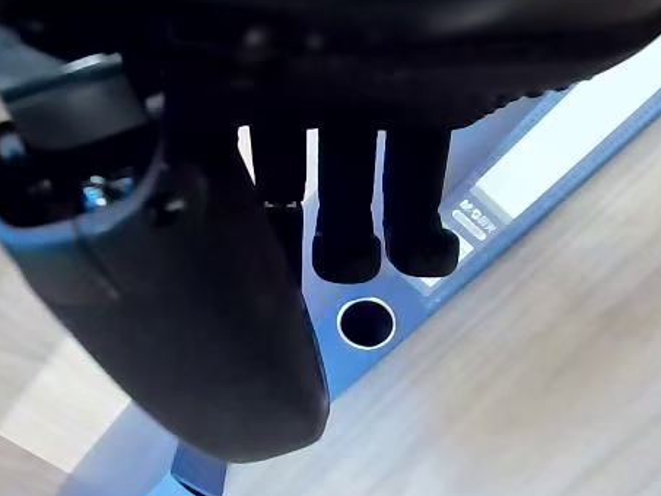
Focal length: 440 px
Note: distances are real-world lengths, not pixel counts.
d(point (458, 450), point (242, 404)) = 12.0cm
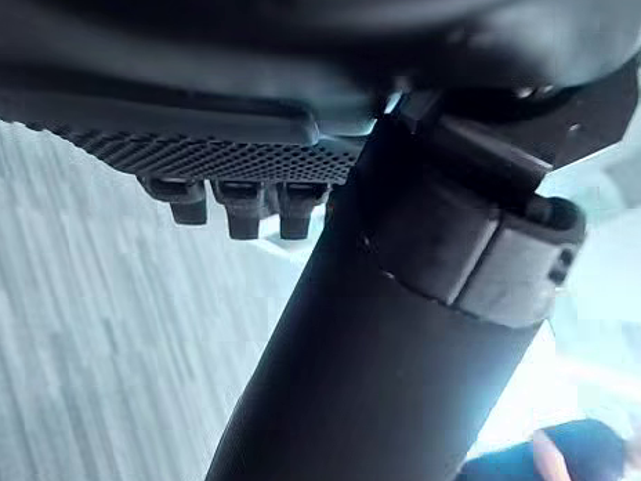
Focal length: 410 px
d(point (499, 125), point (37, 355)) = 112.2cm
